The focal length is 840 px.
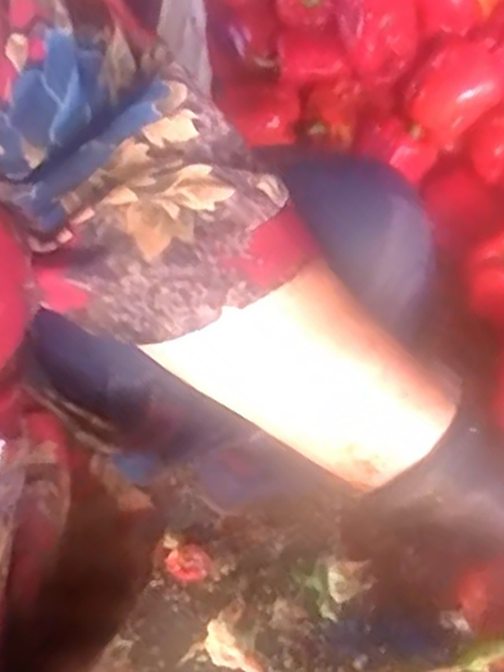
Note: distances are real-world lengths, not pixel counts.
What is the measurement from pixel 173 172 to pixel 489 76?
615 millimetres

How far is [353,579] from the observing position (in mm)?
719

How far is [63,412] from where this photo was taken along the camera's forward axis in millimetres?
381

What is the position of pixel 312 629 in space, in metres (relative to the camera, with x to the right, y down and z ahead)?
(0.052, 0.255, 0.724)

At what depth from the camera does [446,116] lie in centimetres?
86.5

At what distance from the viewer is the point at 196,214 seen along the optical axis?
12.99 inches

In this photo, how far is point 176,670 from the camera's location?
0.73 metres

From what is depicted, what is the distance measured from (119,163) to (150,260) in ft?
0.13

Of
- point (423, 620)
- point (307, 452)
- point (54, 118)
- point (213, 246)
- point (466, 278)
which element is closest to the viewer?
point (54, 118)

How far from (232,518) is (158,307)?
0.48m

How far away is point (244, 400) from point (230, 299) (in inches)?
2.00

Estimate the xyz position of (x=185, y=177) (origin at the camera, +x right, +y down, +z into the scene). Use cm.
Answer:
(-2.5, -6.0, 32.4)

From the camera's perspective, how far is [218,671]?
720 mm

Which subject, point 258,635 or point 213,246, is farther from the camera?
point 258,635

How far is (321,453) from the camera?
1.172 ft

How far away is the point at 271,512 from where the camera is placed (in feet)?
2.55

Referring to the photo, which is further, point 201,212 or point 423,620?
point 423,620

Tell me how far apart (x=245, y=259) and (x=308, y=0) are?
2.452ft

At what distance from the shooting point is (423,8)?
0.91m

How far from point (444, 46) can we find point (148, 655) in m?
0.67

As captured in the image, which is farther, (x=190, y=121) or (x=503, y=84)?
(x=503, y=84)

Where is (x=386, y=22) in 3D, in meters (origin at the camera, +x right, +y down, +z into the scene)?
(0.145, -0.335, 0.901)

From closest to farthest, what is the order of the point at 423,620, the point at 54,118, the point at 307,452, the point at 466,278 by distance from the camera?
1. the point at 54,118
2. the point at 307,452
3. the point at 423,620
4. the point at 466,278
